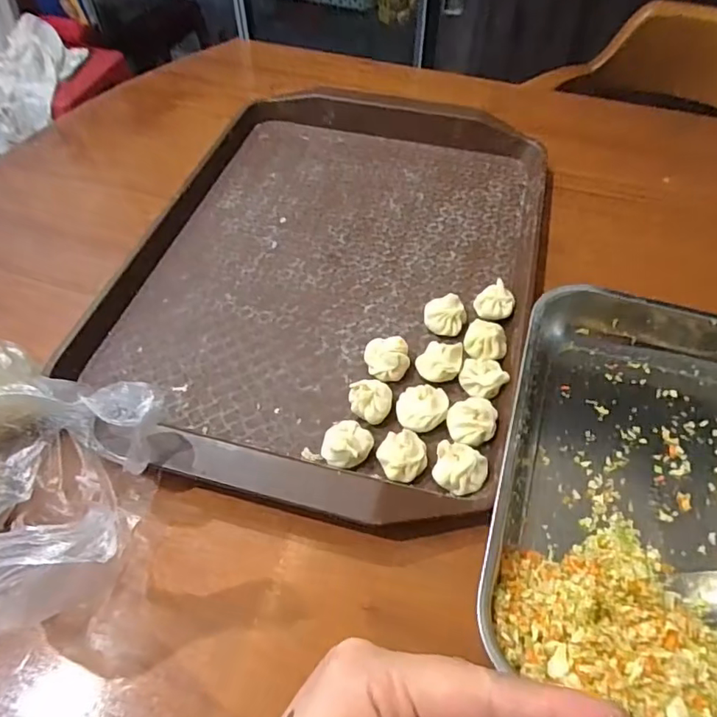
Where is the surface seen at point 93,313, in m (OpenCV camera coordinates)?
(-0.191, -0.033, 0.384)

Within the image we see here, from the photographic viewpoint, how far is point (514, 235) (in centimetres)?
44.9

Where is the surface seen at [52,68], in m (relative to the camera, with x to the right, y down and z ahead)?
(-0.818, -0.776, 1.423)

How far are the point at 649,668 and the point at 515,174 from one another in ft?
1.35

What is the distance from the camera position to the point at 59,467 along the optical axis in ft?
1.04

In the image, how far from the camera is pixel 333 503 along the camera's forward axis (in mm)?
293

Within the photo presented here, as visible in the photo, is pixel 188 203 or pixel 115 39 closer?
pixel 188 203

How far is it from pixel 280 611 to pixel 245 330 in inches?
7.60

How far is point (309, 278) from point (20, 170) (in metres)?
0.33

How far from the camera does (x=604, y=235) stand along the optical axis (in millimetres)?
465

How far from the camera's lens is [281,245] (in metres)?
0.44

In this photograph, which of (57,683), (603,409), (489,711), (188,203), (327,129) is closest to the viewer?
(489,711)

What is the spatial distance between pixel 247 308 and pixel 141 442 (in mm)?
141

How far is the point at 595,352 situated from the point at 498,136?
0.25 metres

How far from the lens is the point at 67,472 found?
316mm

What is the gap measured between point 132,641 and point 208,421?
5.02 inches

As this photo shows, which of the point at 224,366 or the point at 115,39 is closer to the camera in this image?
the point at 224,366

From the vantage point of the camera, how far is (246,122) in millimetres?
536

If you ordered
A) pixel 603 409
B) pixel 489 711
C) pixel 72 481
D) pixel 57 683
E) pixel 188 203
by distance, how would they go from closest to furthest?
1. pixel 489 711
2. pixel 57 683
3. pixel 72 481
4. pixel 603 409
5. pixel 188 203

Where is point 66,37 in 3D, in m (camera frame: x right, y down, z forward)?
(-0.930, -1.024, 1.697)

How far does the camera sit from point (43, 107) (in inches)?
54.32

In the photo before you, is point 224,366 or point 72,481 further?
point 224,366

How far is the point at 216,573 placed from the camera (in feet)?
0.95
